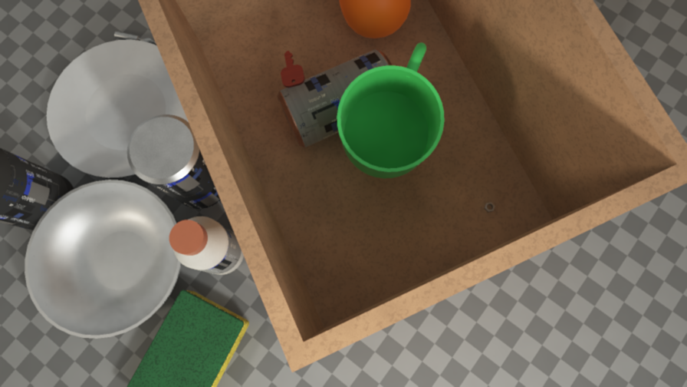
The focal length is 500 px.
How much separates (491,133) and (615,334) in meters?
0.25

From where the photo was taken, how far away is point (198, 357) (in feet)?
1.62

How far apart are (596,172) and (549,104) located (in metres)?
0.07

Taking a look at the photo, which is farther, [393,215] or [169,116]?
[393,215]

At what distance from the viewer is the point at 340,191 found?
0.56 m

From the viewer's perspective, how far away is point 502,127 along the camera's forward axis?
1.850 feet

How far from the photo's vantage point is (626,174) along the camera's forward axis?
0.39 meters

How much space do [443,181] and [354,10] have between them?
8.24 inches

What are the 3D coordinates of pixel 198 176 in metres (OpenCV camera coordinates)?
(-0.136, -0.016, 0.471)

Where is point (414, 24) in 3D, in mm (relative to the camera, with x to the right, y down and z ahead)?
(85, -203, 602)

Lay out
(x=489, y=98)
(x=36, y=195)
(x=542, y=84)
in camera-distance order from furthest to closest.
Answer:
(x=489, y=98) → (x=36, y=195) → (x=542, y=84)

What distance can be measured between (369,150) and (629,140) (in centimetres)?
23.4

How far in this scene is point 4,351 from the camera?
531 millimetres

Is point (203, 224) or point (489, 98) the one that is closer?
point (203, 224)

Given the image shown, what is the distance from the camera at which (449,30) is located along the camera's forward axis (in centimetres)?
58.7

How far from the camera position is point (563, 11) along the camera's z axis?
377 millimetres

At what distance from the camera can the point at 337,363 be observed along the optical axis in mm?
521

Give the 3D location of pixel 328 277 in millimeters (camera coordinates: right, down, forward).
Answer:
(-16, 90, 538)

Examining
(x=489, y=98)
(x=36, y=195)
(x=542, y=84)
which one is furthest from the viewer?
(x=489, y=98)

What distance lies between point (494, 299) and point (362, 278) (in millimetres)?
141

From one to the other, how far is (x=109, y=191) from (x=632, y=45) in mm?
619

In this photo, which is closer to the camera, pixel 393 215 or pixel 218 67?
pixel 393 215

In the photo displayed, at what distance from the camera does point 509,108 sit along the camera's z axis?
1.735 ft
